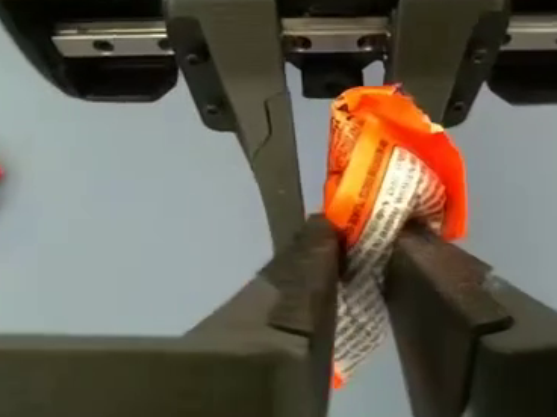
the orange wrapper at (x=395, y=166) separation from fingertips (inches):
0.8
